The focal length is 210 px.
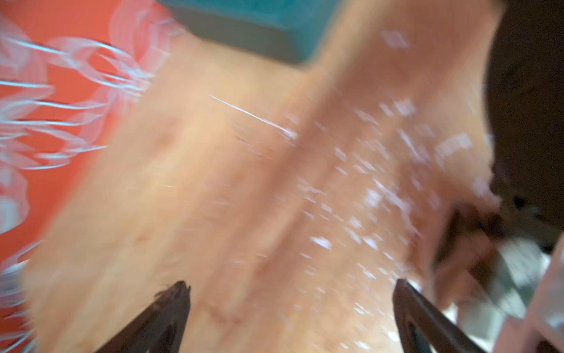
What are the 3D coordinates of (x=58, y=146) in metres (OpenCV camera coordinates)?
(-0.454, -0.058, 0.432)

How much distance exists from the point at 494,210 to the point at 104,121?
26.19 inches

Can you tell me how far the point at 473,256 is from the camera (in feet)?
0.504

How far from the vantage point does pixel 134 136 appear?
1.408 ft

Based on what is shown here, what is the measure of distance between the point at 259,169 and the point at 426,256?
216 mm

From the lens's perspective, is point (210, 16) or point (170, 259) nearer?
point (210, 16)

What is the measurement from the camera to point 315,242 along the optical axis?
9.73 inches

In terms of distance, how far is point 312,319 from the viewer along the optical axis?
0.232 m

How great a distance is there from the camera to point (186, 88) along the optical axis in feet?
1.315

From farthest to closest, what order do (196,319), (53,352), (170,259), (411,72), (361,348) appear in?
(53,352) > (170,259) > (196,319) > (411,72) > (361,348)

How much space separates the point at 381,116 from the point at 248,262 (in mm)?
241

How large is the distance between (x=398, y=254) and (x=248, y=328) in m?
0.194

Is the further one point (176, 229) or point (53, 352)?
point (53, 352)

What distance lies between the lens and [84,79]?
40.6 cm

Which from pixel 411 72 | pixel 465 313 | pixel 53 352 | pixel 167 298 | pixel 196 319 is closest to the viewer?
pixel 167 298

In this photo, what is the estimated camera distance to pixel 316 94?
290 mm

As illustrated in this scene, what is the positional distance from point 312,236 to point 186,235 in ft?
0.651

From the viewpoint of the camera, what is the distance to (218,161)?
331mm

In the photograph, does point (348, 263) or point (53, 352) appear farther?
point (53, 352)

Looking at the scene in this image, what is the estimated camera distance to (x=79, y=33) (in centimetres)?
37.0

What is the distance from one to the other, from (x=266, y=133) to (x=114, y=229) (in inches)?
13.03

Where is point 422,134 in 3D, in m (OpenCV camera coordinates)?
(0.158, -0.045, 0.229)

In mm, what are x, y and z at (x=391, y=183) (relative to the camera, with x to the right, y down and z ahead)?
(123, 7, 230)
